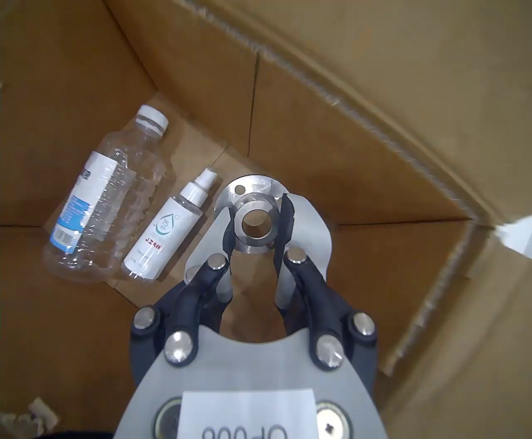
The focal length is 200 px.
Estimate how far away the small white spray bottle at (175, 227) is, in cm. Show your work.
True span: about 3.6 cm
Edge pixels: (157, 214), (186, 235)
Span in pixels = sqrt((186 - 157)^2 + (235 - 214)^2) = 36 px
Depth = focal length * true span / span in pixels = 200 * 3.6 / 36 = 20.0 cm
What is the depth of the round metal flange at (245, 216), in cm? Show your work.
True span: about 5.1 cm
Edge pixels: (237, 250), (257, 175)
Span in pixels = sqrt((257 - 237)^2 + (250 - 175)^2) = 78 px
Depth = focal length * true span / span in pixels = 200 * 5.1 / 78 = 13.1 cm
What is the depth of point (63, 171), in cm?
19.3
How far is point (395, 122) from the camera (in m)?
0.085
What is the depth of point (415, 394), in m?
0.084
